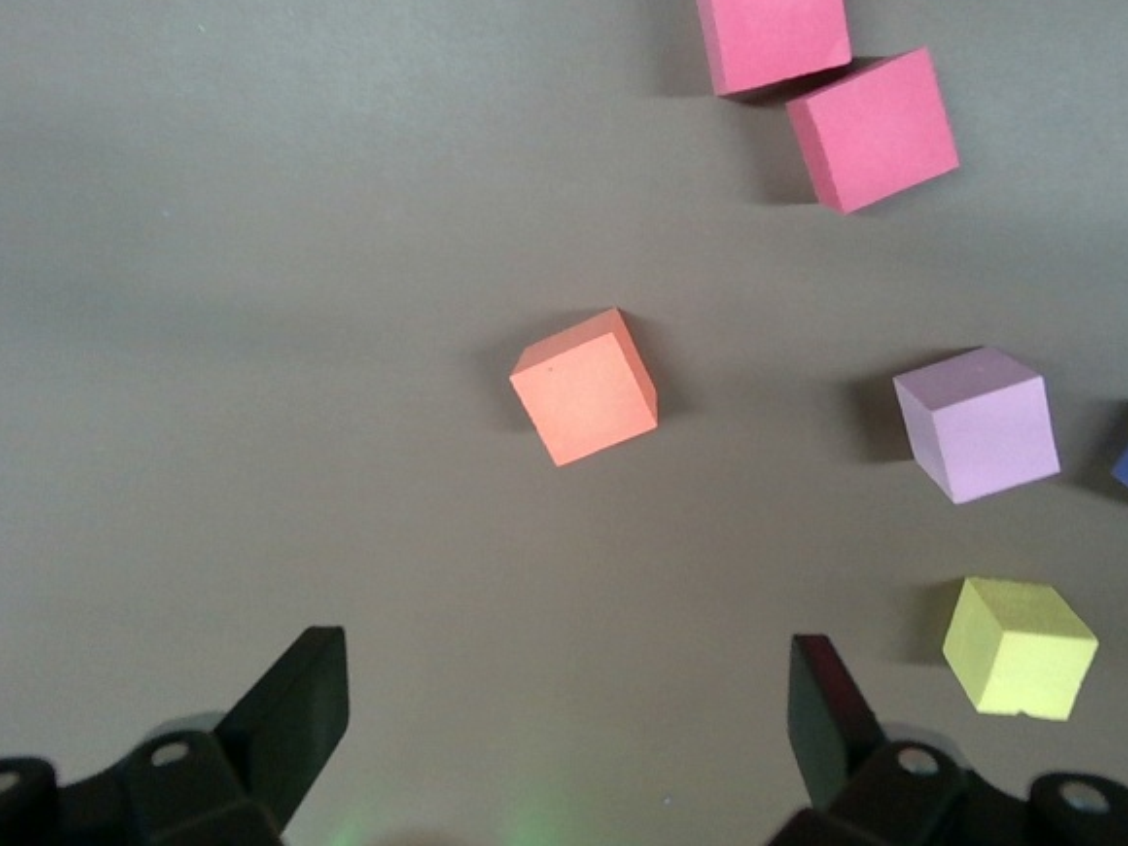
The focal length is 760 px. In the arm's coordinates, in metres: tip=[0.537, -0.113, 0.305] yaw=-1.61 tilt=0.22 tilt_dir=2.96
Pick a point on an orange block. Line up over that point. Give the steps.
Orange block: at (582, 384)
Going straight down, the gripper lands at: (611, 363)
Error right in the image ~ -0.016 m
Error up in the image ~ -0.012 m
Image right, in the arm's axes = (cos(yaw), sin(yaw)) = (cos(-1.61), sin(-1.61)) = (-0.039, -0.999)
Image up, in the arm's axes = (-sin(yaw), cos(yaw)) = (0.999, -0.039)
Move = error right * image right + error up * image up = -0.016 * (-0.039, -0.999) + (-0.012) * (0.999, -0.039) = (-0.011, 0.016) m
Target = tip + move = (0.537, -0.113) + (-0.011, 0.016) = (0.526, -0.097) m
Distance to move = sqrt((-0.011)**2 + 0.016**2) = 0.019 m
Lined up already (within 0.02 m)? 0.019 < 0.02, so yes
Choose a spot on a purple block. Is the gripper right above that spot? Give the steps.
Purple block: at (975, 407)
Going straight down, the gripper lands at: (611, 363)
Error right in the image ~ 0.195 m
Error up in the image ~ -0.025 m
Image right, in the arm's axes = (cos(yaw), sin(yaw)) = (cos(-1.61), sin(-1.61)) = (-0.039, -0.999)
Image up, in the arm's axes = (-sin(yaw), cos(yaw)) = (0.999, -0.039)
Move = error right * image right + error up * image up = 0.195 * (-0.039, -0.999) + (-0.025) * (0.999, -0.039) = (-0.033, -0.194) m
Target = tip + move = (0.537, -0.113) + (-0.033, -0.194) = (0.504, -0.307) m
Distance to move = sqrt((-0.033)**2 + (-0.194)**2) = 0.197 m
Lined up (within 0.02 m)? 0.197 >= 0.02, so no
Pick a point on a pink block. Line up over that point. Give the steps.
Pink block: at (872, 131)
Going straight down, the gripper lands at: (611, 363)
Error right in the image ~ 0.128 m
Error up in the image ~ 0.117 m
Image right, in the arm's axes = (cos(yaw), sin(yaw)) = (cos(-1.61), sin(-1.61)) = (-0.039, -0.999)
Image up, in the arm's axes = (-sin(yaw), cos(yaw)) = (0.999, -0.039)
Move = error right * image right + error up * image up = 0.128 * (-0.039, -0.999) + 0.117 * (0.999, -0.039) = (0.112, -0.132) m
Target = tip + move = (0.537, -0.113) + (0.112, -0.132) = (0.649, -0.245) m
Distance to move = sqrt(0.112**2 + (-0.132)**2) = 0.173 m
Lined up already (within 0.02 m)? 0.173 >= 0.02, so no
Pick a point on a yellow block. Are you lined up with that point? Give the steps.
Yellow block: at (1020, 650)
Going straight down, the gripper lands at: (611, 363)
Error right in the image ~ 0.247 m
Error up in the image ~ -0.186 m
Image right, in the arm's axes = (cos(yaw), sin(yaw)) = (cos(-1.61), sin(-1.61)) = (-0.039, -0.999)
Image up, in the arm's axes = (-sin(yaw), cos(yaw)) = (0.999, -0.039)
Move = error right * image right + error up * image up = 0.247 * (-0.039, -0.999) + (-0.186) * (0.999, -0.039) = (-0.195, -0.239) m
Target = tip + move = (0.537, -0.113) + (-0.195, -0.239) = (0.342, -0.352) m
Distance to move = sqrt((-0.195)**2 + (-0.239)**2) = 0.308 m
Lined up (within 0.02 m)? 0.308 >= 0.02, so no
